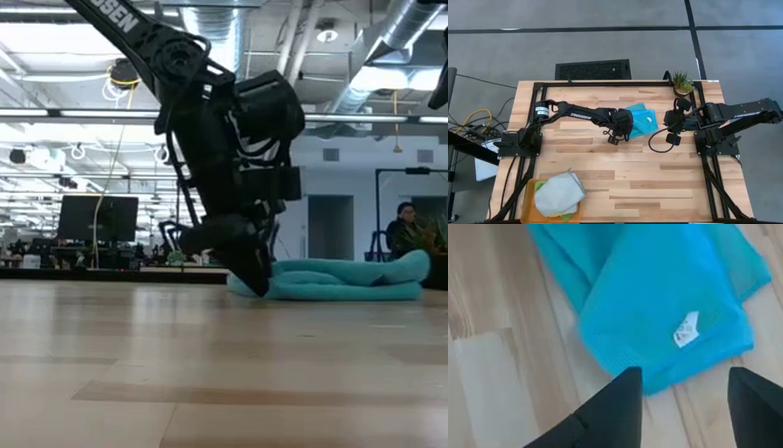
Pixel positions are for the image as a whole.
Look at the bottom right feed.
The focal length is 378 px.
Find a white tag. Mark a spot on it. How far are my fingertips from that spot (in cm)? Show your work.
Where the fingertips would meet: pixel (686, 379), depth ≈ 10.9 cm
White tag: pixel (686, 331), depth ≈ 31.7 cm
Ahead = object depth − fingertip depth = 31.7 − 10.9 = 20.8 cm
Right of the fingertips ≈ 2.0 cm
Down from the fingertips ≈ -0.5 cm
Straight-line distance = √(ahead² + right² + down²) = √(20.8² + 2.0² + (-0.5)²) = 20.9 cm
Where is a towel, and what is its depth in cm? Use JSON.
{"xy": [651, 267], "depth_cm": 32.1}
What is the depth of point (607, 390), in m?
0.087
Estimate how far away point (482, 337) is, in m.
0.288
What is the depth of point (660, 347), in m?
0.310
